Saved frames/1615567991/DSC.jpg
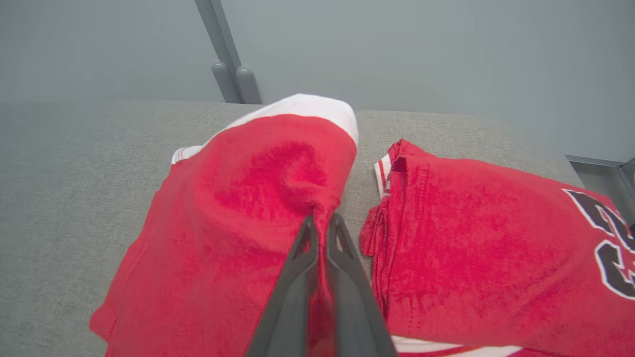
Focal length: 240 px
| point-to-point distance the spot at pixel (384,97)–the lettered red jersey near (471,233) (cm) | 47.1 |
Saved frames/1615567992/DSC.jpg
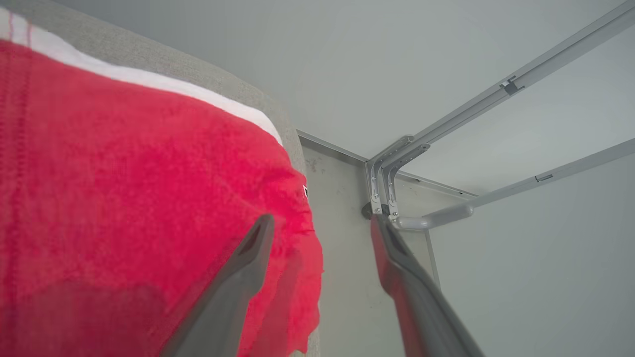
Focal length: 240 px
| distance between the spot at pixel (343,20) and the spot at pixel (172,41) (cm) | 32.6 |
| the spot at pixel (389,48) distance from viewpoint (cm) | 49.6 |
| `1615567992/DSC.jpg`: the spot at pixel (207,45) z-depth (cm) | 47.4 |
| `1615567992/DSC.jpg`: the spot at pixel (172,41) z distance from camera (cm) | 46.1 |
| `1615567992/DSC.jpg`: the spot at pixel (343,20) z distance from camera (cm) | 44.3 |
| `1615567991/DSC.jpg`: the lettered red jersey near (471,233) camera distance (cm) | 16.2 |
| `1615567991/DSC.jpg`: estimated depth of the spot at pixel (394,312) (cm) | 13.9 |
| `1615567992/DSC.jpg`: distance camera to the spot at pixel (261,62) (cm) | 51.4 |
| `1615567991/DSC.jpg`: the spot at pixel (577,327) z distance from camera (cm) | 13.0 |
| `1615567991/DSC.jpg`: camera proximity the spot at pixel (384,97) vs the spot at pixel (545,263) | spot at pixel (545,263) |
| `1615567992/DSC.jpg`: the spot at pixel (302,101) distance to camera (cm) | 61.8 |
